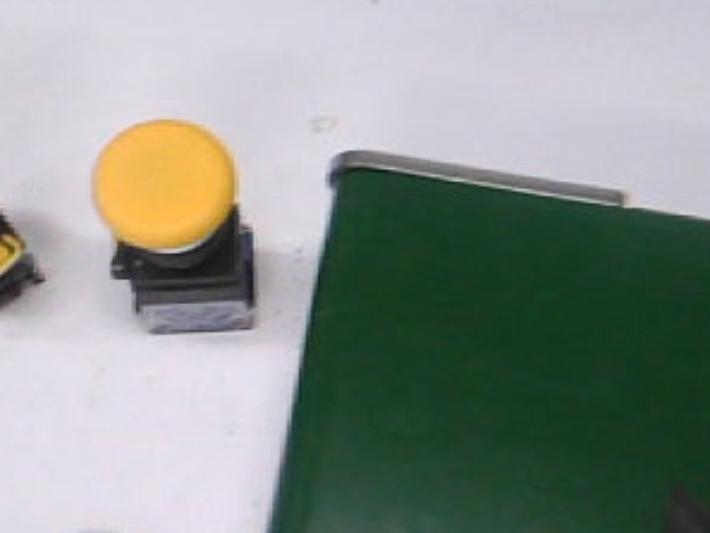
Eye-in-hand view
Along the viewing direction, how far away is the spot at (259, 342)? Approximately 37cm.
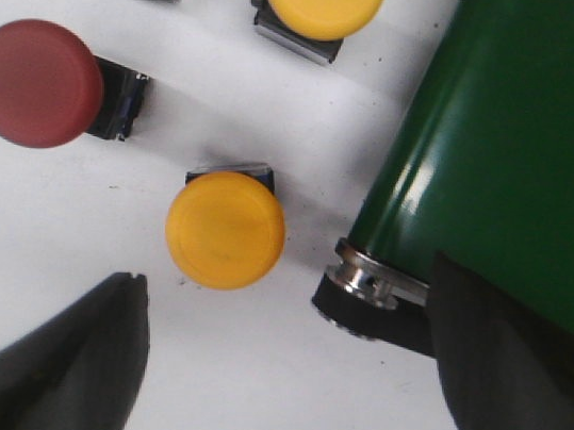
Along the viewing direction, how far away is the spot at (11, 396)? Approximately 7cm.
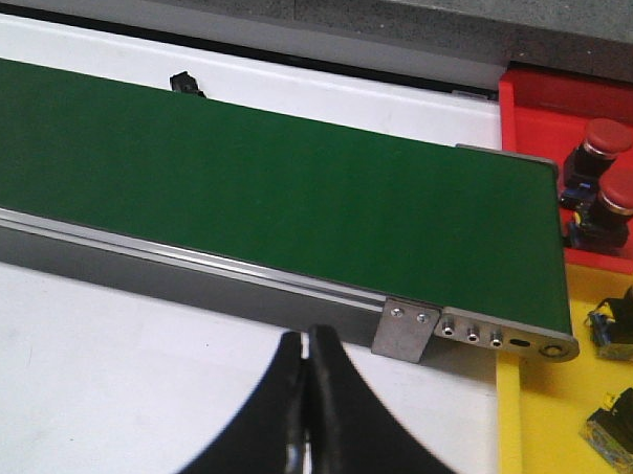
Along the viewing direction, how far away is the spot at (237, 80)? Approximately 56cm.
